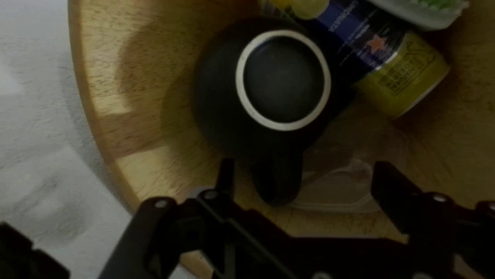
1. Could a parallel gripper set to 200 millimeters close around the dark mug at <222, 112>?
Yep.
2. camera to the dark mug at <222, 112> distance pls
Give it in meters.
0.173 meters.
